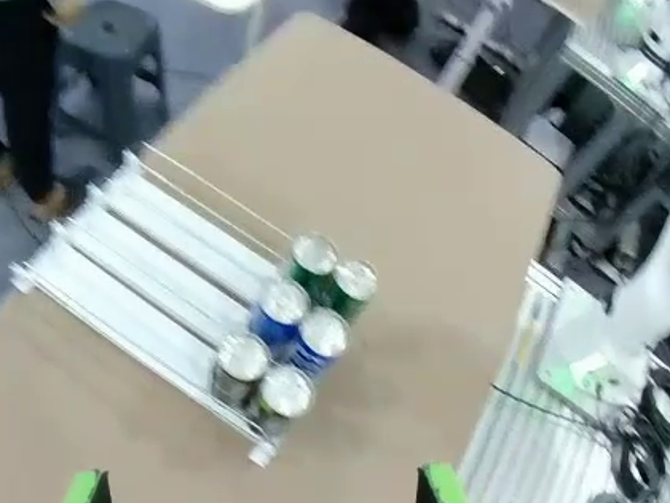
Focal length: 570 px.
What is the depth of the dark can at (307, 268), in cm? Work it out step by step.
Physical size: about 4.9 cm
Edges: (288, 265), (332, 272)
Size in the image = sqrt((332 - 288)^2 + (272 - 265)^2) = 45 px
Depth = focal length * physical size / size in the image = 570 * 4.9 / 45 = 62.1 cm
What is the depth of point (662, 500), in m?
0.870
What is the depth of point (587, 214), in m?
2.006
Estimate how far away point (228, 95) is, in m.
0.895
